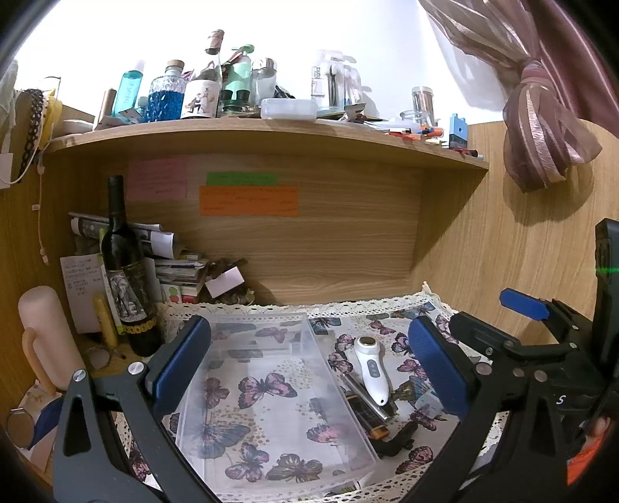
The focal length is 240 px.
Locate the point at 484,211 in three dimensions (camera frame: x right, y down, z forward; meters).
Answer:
(0.337, -0.075, 0.363)

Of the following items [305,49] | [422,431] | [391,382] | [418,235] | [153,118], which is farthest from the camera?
[418,235]

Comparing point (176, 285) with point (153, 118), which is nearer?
point (153, 118)

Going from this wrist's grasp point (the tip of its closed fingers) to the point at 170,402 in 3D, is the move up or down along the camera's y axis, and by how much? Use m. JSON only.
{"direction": "down", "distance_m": 0.018}

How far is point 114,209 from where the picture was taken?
0.845ft

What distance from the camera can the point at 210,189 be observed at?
17.64 inches

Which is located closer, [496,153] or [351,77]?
[496,153]

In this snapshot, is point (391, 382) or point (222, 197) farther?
point (222, 197)

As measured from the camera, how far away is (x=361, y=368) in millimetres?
318

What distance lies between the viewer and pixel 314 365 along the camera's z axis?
1.064ft

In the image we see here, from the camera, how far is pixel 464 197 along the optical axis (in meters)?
0.411

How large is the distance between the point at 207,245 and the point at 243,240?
0.268ft

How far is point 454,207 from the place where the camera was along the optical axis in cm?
44.5

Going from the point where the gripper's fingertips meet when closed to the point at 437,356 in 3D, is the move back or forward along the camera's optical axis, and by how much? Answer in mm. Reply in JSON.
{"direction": "back", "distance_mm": 54}

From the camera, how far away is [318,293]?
0.566m

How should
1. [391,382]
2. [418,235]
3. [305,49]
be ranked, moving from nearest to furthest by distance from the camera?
[391,382] < [305,49] < [418,235]

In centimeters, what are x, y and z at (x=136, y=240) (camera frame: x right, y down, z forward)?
(-26.4, -1.5, 29.5)

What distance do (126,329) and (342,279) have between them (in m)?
0.477

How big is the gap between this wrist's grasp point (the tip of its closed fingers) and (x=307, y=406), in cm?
21.3

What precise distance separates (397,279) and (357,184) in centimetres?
27.7

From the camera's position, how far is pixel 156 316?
335 millimetres

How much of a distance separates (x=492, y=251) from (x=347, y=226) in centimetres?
32.4

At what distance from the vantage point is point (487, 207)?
0.353 m

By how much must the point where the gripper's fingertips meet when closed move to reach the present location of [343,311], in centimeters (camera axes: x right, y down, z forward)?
(7.3, 9.6, 36.4)

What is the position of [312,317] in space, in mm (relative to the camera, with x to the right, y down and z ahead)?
(7, 137, 470)

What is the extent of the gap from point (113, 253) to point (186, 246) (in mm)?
206

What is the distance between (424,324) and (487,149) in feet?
1.441
